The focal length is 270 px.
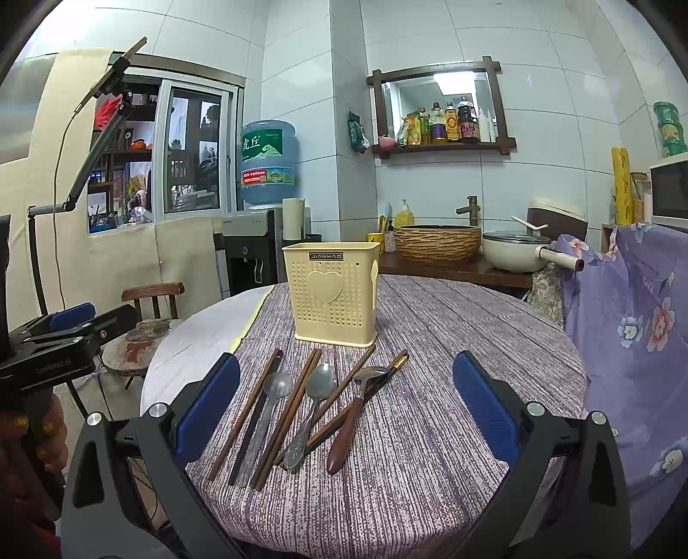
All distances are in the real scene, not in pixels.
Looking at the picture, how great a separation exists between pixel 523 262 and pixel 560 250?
0.482 feet

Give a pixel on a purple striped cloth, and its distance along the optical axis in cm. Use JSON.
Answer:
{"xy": [430, 452], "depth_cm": 19.0}

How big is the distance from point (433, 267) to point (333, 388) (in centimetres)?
75.2

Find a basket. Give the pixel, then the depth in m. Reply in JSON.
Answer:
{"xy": [437, 243], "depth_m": 0.923}

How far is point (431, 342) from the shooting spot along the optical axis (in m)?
0.40

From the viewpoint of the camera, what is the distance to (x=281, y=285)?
0.78 m

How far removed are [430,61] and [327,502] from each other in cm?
174.2

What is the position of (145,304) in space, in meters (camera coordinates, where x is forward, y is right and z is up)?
(0.793, -0.756, -0.100)

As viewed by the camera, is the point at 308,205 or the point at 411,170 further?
the point at 411,170

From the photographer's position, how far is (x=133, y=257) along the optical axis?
30.93 inches

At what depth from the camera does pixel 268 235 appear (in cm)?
99.9

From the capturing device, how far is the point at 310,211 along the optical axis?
120.3 cm

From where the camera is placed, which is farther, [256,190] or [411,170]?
[411,170]

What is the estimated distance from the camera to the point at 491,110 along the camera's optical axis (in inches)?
39.20

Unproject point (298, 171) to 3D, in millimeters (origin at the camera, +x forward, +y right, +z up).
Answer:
(1188, -221, 512)

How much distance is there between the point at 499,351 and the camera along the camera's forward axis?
343 mm

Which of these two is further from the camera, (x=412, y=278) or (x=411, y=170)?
(x=411, y=170)

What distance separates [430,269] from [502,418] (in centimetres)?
89.5

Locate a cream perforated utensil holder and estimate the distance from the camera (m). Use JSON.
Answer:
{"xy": [333, 295], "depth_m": 0.392}

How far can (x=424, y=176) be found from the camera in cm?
128.2

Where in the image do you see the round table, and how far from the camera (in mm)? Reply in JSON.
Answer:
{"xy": [452, 344], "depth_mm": 383}

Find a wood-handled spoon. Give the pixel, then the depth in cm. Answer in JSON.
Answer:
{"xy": [351, 419], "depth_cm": 23.2}
